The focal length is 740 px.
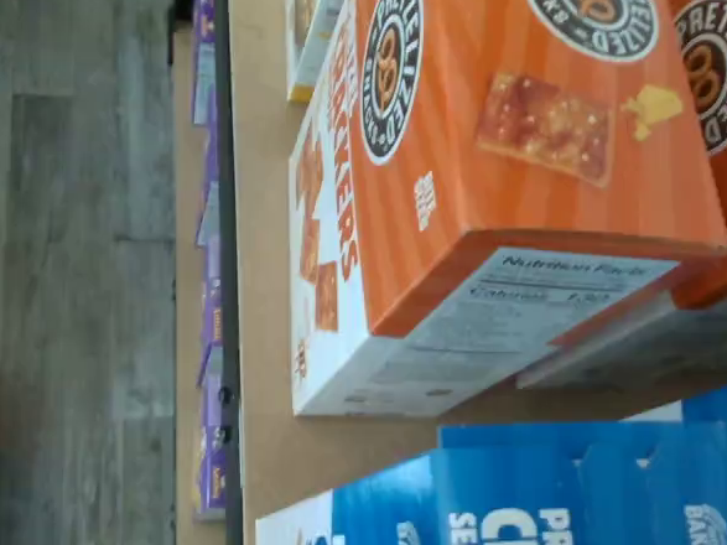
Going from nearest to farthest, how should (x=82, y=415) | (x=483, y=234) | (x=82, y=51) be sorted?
(x=483, y=234), (x=82, y=415), (x=82, y=51)

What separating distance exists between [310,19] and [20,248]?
0.851 meters

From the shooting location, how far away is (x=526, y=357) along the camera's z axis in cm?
26.1

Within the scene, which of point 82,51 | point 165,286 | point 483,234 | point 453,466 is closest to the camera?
point 453,466

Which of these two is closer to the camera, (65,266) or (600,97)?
(600,97)

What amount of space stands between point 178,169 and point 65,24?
34.0 cm

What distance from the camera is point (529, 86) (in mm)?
181

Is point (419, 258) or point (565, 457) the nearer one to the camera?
point (565, 457)

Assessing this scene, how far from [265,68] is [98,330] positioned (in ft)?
2.417

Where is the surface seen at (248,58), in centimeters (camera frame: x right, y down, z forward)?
(-6.4, -11.9, 42.1)

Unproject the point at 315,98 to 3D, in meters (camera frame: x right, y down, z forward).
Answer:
(-0.022, -0.078, 0.338)

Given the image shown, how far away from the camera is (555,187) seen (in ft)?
0.559

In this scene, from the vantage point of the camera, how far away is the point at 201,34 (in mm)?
970

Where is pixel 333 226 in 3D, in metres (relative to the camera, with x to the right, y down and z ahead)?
(-0.011, -0.017, 0.279)

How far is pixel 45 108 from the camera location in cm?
116.5

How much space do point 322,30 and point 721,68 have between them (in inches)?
7.31

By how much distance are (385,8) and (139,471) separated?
0.900 m

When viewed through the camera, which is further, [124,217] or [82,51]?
[82,51]

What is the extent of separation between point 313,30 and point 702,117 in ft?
0.612

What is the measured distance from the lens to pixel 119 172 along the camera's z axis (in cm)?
115.7

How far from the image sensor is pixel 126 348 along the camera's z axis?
1.059 meters

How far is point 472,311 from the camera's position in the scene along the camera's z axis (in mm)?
213

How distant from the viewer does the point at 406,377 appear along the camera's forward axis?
0.931 ft
